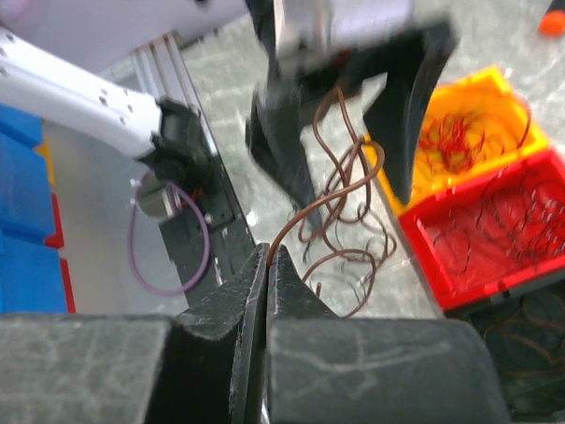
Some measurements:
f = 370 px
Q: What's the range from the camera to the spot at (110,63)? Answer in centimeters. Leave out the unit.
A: 68.2
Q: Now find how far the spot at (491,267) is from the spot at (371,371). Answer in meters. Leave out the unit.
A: 0.486
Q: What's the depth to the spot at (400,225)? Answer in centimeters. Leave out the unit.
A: 48.8
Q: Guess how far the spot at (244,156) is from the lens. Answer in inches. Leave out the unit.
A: 22.5
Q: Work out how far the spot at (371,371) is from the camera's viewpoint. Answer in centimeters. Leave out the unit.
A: 3.1
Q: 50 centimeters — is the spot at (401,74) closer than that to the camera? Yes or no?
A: Yes.
